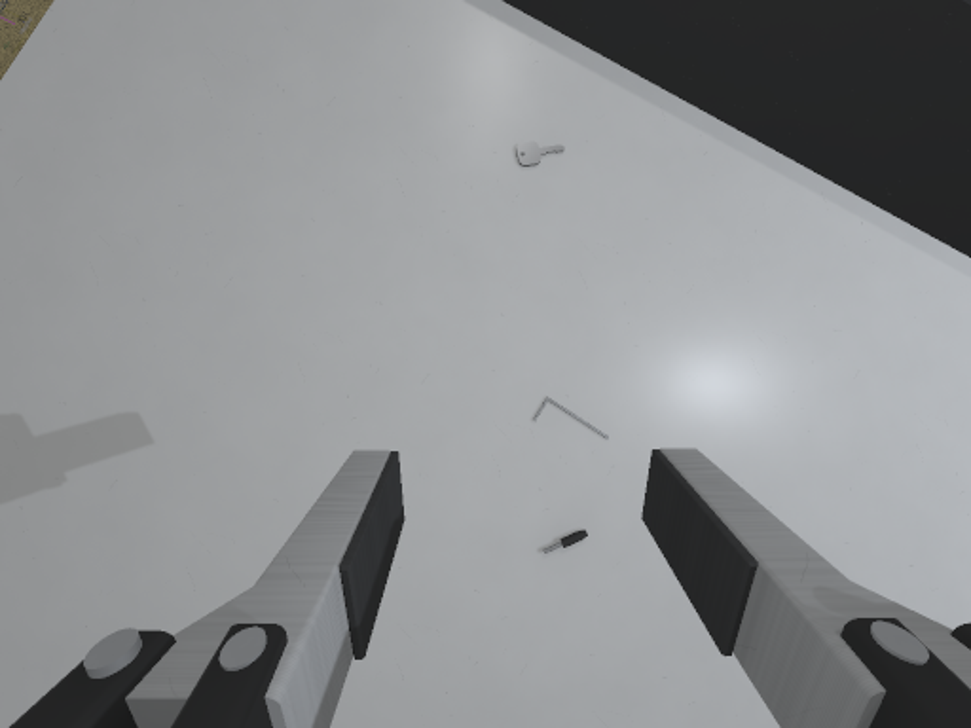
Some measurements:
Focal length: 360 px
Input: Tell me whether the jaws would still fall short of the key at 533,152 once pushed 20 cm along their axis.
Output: yes
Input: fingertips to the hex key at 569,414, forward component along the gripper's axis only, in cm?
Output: about 22.6 cm
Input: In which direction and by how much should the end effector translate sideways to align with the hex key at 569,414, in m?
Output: right 0.070 m
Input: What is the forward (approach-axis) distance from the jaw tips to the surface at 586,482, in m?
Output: about 0.207 m
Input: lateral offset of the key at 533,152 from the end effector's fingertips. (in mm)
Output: right 38 mm
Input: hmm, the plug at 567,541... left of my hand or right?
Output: right
